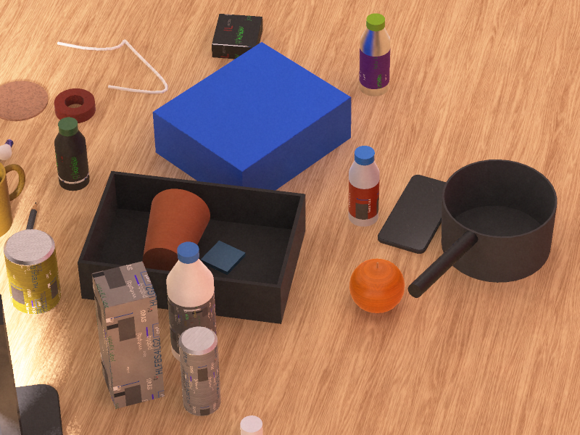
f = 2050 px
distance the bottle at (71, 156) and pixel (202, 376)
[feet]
Around 1.7 feet
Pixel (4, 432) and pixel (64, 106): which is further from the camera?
Pixel (64, 106)
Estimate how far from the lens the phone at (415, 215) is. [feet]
Around 10.3 feet
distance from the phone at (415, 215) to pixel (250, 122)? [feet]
Around 1.0 feet
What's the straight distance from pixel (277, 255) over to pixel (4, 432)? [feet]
Around 1.8 feet
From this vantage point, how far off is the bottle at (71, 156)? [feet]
Around 10.3 feet
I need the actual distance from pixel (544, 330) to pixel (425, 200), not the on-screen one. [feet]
Around 1.0 feet
